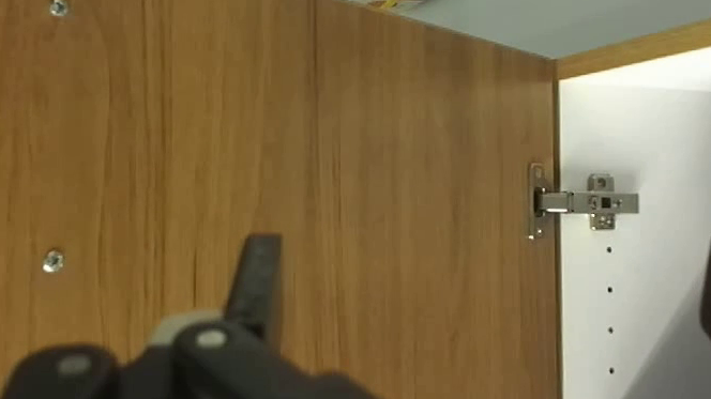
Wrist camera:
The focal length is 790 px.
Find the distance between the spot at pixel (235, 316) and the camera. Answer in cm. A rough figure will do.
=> 13cm
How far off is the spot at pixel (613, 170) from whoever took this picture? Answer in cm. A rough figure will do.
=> 55cm
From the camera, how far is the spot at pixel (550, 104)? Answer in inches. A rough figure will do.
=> 23in
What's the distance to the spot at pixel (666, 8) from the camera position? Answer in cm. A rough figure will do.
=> 98cm
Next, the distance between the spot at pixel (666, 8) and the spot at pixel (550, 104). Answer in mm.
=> 492mm
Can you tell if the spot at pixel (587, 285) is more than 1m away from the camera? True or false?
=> false
